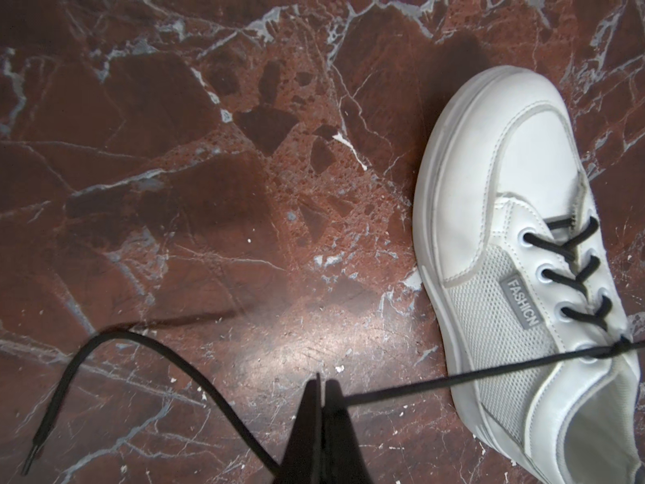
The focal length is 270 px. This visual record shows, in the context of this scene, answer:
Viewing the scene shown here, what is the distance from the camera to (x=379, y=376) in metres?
0.194

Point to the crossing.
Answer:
(619, 346)

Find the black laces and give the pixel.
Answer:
(462,379)

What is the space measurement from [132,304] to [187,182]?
0.068 meters

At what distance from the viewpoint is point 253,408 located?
0.174 meters

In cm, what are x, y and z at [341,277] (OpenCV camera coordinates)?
(1.2, 2.1, 17.3)

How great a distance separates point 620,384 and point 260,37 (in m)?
0.262

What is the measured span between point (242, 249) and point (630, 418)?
241 mm

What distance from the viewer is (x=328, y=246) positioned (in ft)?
0.548

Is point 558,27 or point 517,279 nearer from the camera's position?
point 517,279

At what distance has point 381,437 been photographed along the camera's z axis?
204 mm

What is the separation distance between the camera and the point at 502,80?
5.50 inches

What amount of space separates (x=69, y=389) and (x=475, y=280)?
227mm

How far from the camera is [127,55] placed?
12.6 cm

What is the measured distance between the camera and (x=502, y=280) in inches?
5.66

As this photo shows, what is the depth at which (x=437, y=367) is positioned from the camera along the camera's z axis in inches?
8.07

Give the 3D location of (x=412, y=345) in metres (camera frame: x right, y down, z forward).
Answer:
(0.065, 0.069, 0.196)

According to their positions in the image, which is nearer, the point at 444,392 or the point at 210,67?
the point at 210,67

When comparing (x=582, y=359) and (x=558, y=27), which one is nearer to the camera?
(x=582, y=359)
